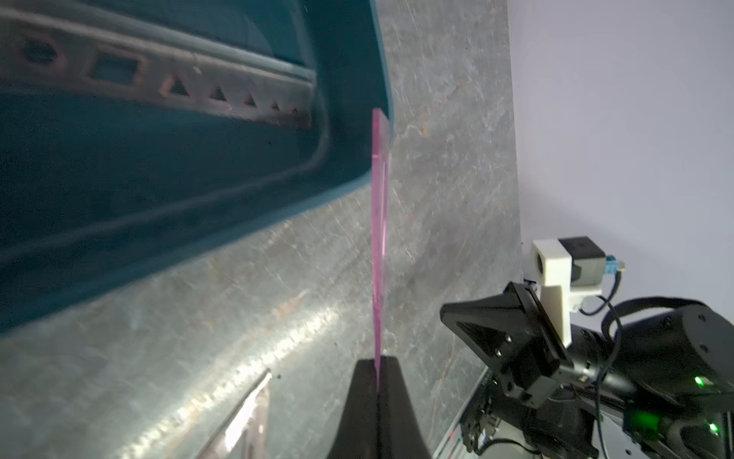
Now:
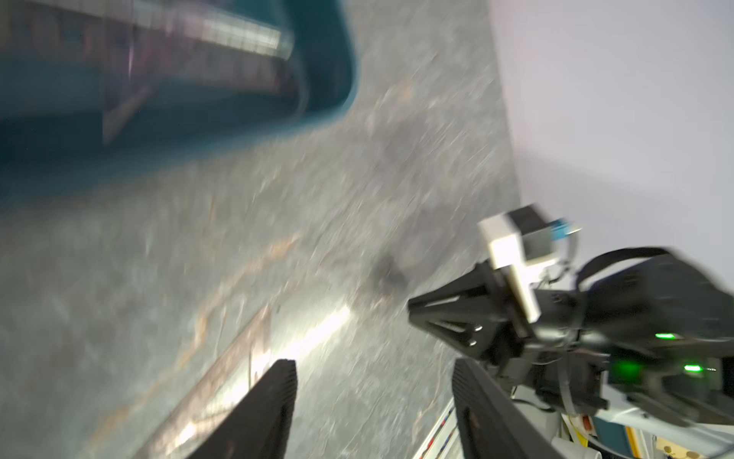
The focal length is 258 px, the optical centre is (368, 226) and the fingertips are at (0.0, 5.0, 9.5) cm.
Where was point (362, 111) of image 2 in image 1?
[383, 149]
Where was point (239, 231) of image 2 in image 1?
[242, 292]
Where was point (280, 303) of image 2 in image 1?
[282, 368]
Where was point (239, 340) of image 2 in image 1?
[235, 416]
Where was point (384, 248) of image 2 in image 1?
[392, 295]
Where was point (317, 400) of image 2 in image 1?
out of view
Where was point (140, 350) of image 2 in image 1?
[116, 446]
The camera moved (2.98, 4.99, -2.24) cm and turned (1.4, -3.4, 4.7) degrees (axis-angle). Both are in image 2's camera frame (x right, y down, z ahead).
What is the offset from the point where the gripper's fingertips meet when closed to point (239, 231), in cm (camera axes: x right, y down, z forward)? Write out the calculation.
In image 1: (242, 292)
Lens distortion: small
Corrected for the turn = (242, 292) rotated by (-1.4, 3.4, -4.7) degrees = (266, 306)
Parallax in y = 306 - 231 = 75 px
Pixels from centre = 306 - 226 = 80 px
Depth = (focal length * move down - pixels from centre * move ahead) / parallax = (258 * 4.99 - 80 * (-2.24)) / 75 = (1287.42 - (-179.2)) / 75 = 1466.62 / 75 = 19.6 cm
Right of the camera = (x - centre x) * depth / focal length = (239 - 368) * 19.6 / 258 = -9.8 cm
Down from the camera = (y - centre y) * depth / focal length = (231 - 226) * 19.6 / 258 = 0.4 cm
From the fingertips = (right, down, depth) - fingertips = (-9.8, 0.4, 19.6) - (0.0, 5.0, 9.5) = (-9.8, -4.6, 10.1) cm
Between the fingers? no
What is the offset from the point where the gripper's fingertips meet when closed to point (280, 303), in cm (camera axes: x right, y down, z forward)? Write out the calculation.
In image 1: (282, 368)
Lens distortion: small
Corrected for the turn = (282, 368) rotated by (-1.4, 3.4, -4.7) degrees = (310, 380)
Parallax in y = 380 - 303 = 77 px
Pixels from centre = 380 - 226 = 154 px
Depth = (focal length * move down - pixels from centre * move ahead) / parallax = (258 * 4.99 - 154 * (-2.24)) / 77 = (1287.42 - (-344.96)) / 77 = 1632.38 / 77 = 21.2 cm
Right of the camera: about -7.3 cm
Down from the camera: about 6.0 cm
From the fingertips = (right, down, depth) - fingertips = (-7.3, 6.0, 21.2) - (0.0, 5.0, 9.5) = (-7.3, 1.0, 11.7) cm
Between the fingers? no
